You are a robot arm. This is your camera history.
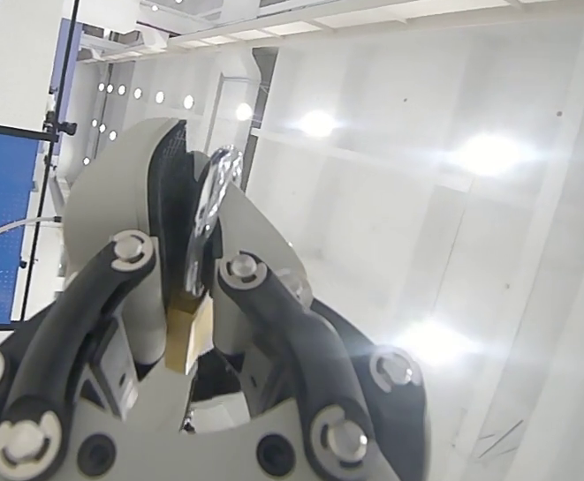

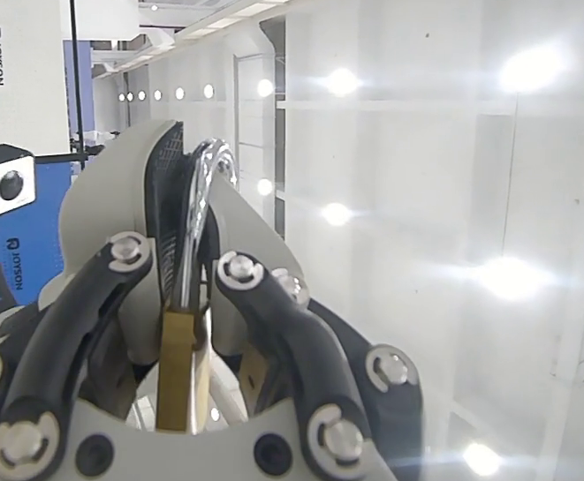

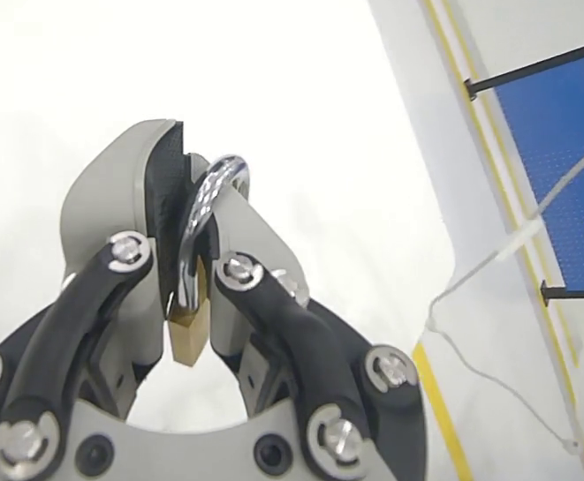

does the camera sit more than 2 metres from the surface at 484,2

yes

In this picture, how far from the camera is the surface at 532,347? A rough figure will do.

Close to 3.2 metres.

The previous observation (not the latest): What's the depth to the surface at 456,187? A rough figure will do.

6.7 metres or so.

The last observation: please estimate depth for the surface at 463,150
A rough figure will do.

That's 2.9 metres.

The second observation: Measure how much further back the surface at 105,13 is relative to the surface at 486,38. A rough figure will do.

by 2.5 metres

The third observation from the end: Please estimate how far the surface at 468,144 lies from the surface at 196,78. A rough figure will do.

I'd say 7.0 metres.

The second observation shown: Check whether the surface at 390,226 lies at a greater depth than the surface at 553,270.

yes

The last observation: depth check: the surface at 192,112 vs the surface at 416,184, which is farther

Looks like the surface at 416,184.

